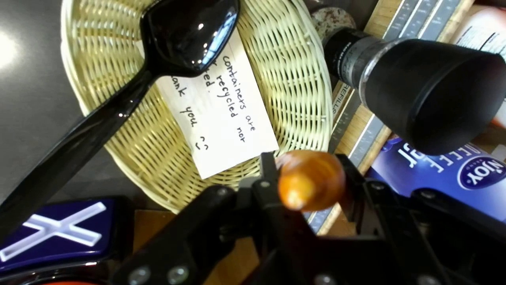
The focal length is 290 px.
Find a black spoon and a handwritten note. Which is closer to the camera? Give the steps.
Black spoon: pixel (173, 43), depth ≈ 20.9 cm
Handwritten note: pixel (236, 119), depth ≈ 26.7 cm
Comparison: 20.9 < 26.7
Closer to the camera: black spoon
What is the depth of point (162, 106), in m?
0.25
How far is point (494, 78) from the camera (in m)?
0.15
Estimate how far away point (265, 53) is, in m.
0.24
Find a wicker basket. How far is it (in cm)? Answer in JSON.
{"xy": [294, 83], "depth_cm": 24.2}
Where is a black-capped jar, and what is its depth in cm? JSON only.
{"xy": [419, 87], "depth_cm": 14.5}
